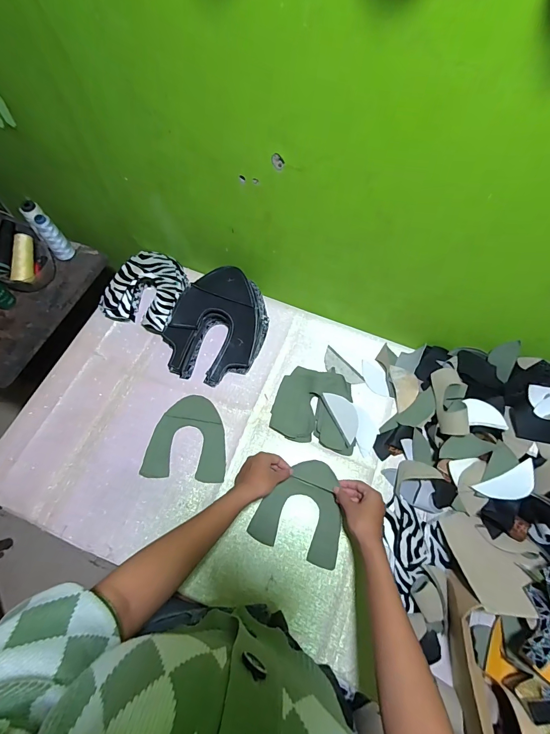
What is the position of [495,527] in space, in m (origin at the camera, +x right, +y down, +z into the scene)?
(0.367, 0.266, 0.575)

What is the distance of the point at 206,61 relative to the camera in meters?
0.435

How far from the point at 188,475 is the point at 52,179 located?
751 mm

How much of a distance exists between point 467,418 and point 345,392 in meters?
0.218

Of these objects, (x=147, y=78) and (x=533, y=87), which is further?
(x=147, y=78)

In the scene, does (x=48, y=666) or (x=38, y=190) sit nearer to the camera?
(x=48, y=666)

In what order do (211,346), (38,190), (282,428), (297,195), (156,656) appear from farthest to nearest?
(38,190) > (211,346) > (282,428) > (297,195) > (156,656)

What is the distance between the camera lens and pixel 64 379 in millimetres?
721

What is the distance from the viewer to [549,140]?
0.360 metres

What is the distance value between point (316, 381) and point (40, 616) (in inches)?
21.15

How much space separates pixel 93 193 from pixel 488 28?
0.771m

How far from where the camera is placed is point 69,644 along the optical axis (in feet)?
0.845

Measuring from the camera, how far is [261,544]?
1.981 feet

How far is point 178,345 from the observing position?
0.726 meters

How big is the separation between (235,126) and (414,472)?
2.055 ft

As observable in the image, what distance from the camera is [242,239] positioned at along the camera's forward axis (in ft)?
2.269

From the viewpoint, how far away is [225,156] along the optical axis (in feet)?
1.767

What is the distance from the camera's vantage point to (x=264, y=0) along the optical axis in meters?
0.356

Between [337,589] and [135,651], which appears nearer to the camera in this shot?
[135,651]

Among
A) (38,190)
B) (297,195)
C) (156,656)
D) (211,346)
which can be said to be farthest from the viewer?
(38,190)

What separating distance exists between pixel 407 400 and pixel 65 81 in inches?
32.21

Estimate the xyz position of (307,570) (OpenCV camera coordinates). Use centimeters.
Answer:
(5.5, 35.0, 59.4)

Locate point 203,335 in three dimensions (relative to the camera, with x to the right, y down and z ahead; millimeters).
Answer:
(-160, -70, 767)
